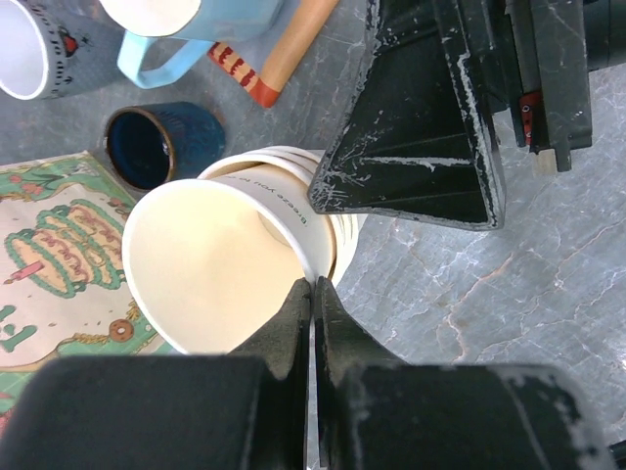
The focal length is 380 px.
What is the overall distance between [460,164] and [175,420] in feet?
0.340

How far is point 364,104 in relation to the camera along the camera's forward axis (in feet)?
0.375

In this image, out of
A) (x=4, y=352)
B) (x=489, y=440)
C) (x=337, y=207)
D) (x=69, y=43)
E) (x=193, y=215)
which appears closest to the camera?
(x=489, y=440)

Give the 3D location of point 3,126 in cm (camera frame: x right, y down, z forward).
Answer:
(-36.1, -12.6, 43.5)

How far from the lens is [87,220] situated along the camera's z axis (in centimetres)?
34.3

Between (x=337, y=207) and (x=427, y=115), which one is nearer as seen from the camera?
(x=427, y=115)

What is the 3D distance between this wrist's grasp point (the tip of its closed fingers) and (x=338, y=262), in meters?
0.036

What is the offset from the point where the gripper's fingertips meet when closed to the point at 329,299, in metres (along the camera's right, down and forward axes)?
(0.005, 0.000, -0.033)

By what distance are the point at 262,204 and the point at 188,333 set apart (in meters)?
0.080

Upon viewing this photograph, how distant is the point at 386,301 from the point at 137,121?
0.839ft

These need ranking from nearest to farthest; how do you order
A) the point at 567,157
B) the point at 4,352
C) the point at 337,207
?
1. the point at 567,157
2. the point at 337,207
3. the point at 4,352

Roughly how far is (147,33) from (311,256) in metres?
0.161

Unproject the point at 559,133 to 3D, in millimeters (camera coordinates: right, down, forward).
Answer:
(66, -28, 103)

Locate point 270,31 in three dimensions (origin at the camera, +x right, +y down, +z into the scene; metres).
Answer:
(-0.036, -0.155, 0.288)

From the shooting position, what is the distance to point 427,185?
124 millimetres

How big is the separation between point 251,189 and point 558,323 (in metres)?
0.279

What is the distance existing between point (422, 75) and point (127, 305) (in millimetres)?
306

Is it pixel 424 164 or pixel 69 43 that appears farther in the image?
pixel 69 43

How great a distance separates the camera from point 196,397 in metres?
0.032

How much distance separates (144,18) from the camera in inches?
8.16

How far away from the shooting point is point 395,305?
345 millimetres

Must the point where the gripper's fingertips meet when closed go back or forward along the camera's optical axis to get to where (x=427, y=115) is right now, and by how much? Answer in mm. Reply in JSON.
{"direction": "back", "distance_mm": 40}

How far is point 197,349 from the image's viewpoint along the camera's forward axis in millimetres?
176

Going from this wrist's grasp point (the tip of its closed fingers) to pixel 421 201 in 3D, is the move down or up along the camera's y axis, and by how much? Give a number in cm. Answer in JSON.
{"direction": "up", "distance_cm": 3.0}

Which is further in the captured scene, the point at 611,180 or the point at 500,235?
the point at 500,235

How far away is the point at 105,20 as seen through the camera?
0.336 m

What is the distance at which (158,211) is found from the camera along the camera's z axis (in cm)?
15.9
